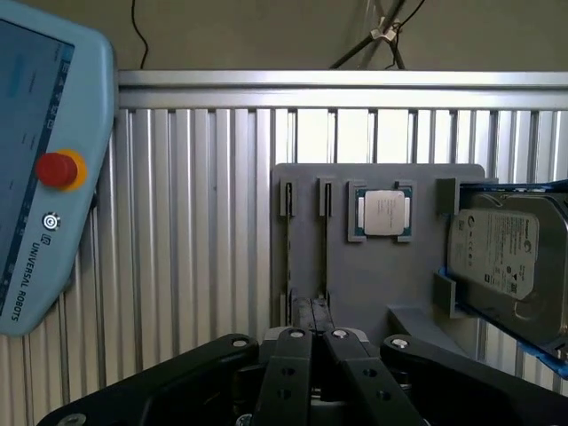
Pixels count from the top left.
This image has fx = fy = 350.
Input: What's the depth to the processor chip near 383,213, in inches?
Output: About 13.0 inches.
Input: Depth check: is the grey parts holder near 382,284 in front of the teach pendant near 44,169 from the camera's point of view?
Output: Nope.
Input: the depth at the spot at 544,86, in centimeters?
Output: Depth: 34.1 centimeters.
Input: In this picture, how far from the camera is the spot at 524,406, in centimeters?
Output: 7.4 centimeters.
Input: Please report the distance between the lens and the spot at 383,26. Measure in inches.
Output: I'd estimate 31.1 inches.
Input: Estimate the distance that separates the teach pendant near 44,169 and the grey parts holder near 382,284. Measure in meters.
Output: Just about 0.323 meters.
